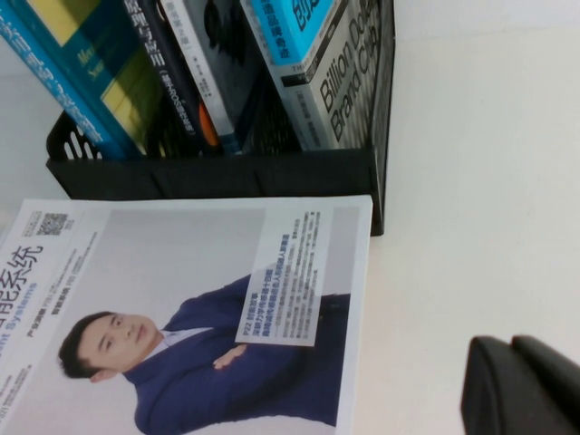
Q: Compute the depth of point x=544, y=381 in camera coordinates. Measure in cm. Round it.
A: Roughly 9 centimeters from the viewpoint.
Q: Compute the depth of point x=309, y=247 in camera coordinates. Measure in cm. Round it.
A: Roughly 38 centimeters from the viewpoint.
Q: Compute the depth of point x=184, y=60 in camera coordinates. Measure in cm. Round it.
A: Roughly 39 centimeters from the viewpoint.
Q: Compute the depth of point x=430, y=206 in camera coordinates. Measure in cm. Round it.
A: Roughly 44 centimeters from the viewpoint.
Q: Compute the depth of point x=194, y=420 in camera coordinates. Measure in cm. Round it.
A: Roughly 32 centimeters from the viewpoint.
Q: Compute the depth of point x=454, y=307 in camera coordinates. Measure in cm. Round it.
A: Roughly 38 centimeters from the viewpoint.
